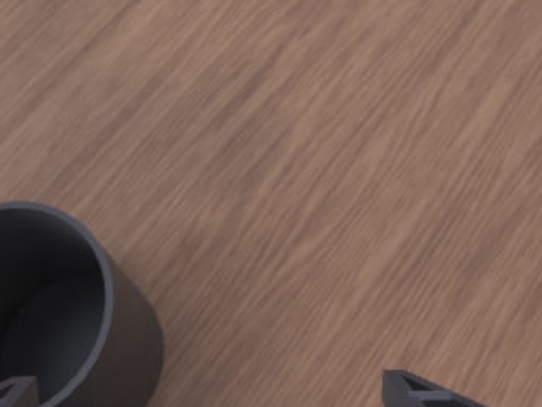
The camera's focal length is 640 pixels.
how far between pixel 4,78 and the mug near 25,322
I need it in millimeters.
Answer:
About 163 mm.
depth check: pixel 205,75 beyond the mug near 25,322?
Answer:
Yes.
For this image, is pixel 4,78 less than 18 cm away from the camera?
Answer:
No.
